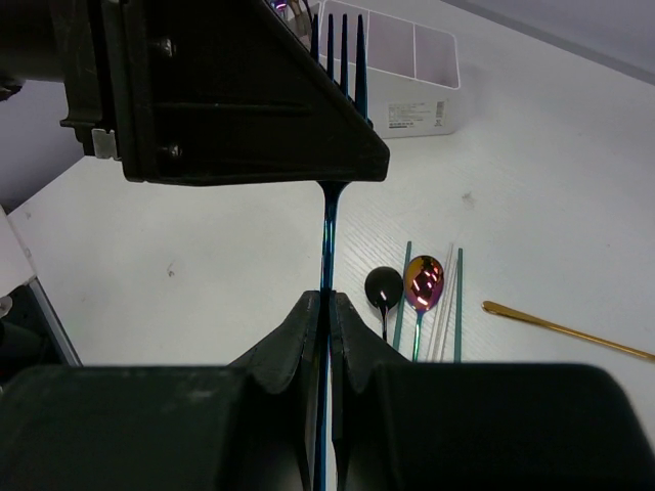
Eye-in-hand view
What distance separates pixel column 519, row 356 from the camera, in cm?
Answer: 36.2 cm.
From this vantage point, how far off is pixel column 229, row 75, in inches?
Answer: 4.8 in.
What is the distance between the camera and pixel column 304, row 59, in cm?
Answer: 12.5 cm.
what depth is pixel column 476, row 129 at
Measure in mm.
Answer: 487 mm.
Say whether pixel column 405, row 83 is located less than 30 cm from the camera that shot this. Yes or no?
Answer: No.
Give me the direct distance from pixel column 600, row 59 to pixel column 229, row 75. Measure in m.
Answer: 0.566 m.
